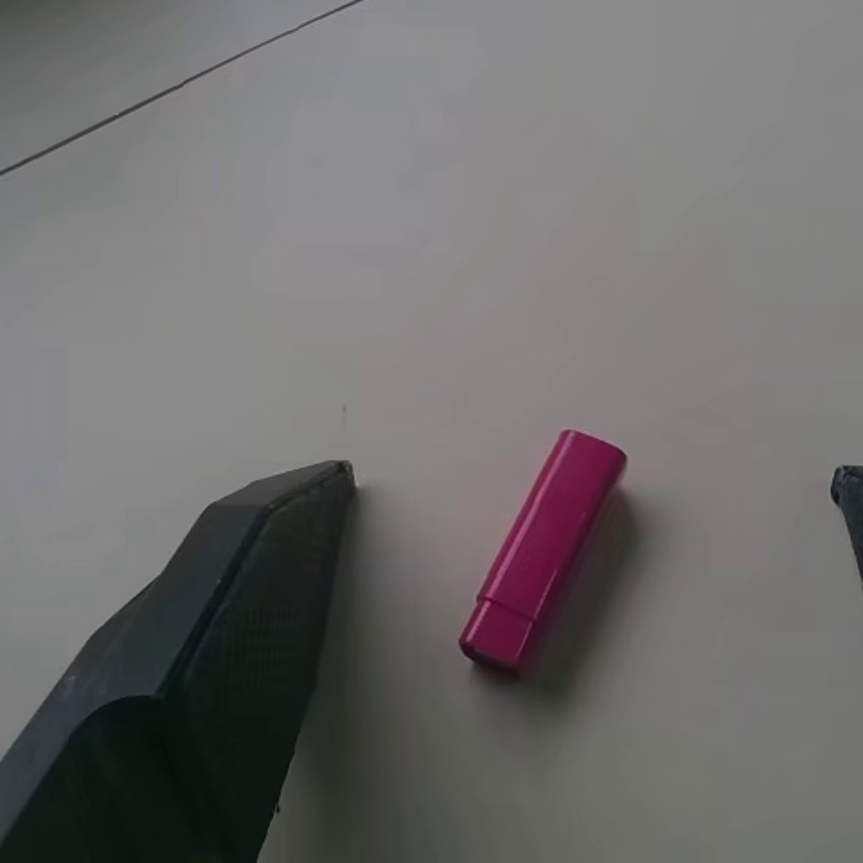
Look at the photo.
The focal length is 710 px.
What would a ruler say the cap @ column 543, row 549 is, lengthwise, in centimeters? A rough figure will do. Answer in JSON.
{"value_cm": 3}
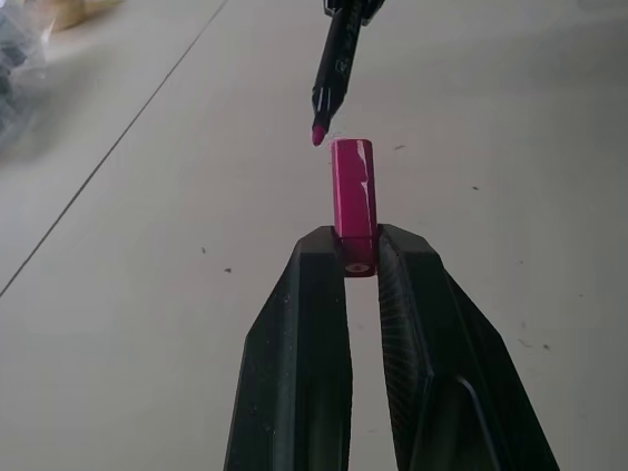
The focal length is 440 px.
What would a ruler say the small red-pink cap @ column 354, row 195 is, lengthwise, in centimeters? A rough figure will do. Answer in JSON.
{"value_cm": 3}
